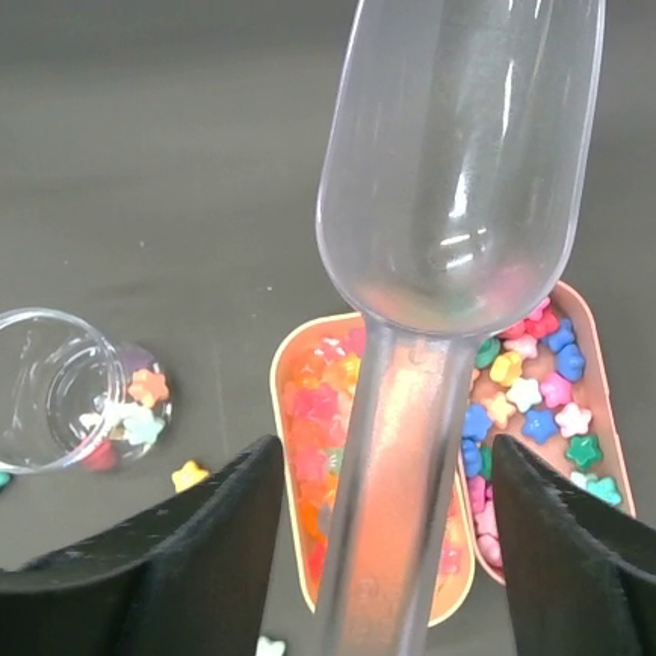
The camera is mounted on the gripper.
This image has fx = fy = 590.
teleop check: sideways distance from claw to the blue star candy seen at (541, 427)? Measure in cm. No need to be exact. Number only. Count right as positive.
10
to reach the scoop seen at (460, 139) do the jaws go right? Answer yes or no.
Yes
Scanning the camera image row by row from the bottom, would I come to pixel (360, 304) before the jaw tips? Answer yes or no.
No
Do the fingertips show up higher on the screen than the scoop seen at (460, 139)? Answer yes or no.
No
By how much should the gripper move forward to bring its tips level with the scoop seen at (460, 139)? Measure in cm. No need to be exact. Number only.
5
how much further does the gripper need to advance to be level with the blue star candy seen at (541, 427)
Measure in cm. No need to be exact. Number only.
14
